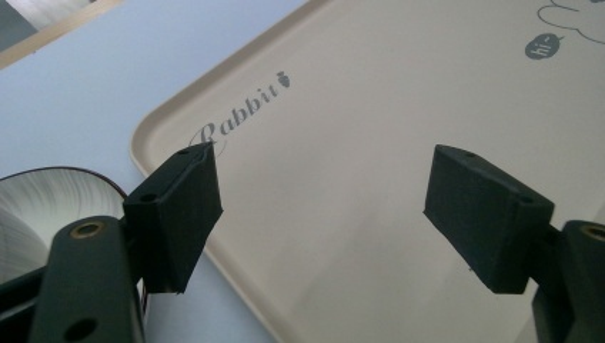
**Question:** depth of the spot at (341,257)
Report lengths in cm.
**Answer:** 16 centimeters

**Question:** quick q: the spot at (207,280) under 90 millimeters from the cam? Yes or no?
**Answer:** No

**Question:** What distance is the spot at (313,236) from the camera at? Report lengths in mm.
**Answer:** 172 millimeters

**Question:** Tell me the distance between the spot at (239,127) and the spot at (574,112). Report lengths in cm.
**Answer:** 21 centimeters

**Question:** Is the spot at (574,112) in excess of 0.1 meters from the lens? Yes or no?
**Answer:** Yes

